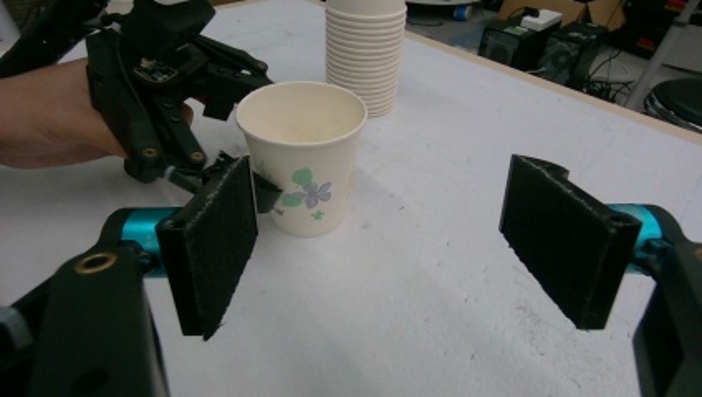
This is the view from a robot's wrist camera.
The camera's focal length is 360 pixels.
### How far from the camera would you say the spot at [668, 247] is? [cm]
About 7.4 cm.

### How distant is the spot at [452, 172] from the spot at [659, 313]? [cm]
About 23.2 cm.

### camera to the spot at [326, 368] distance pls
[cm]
About 17.7 cm.

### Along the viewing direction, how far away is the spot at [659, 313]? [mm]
About 66 mm.

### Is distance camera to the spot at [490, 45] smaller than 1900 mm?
Yes.

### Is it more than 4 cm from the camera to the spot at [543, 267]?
Yes.

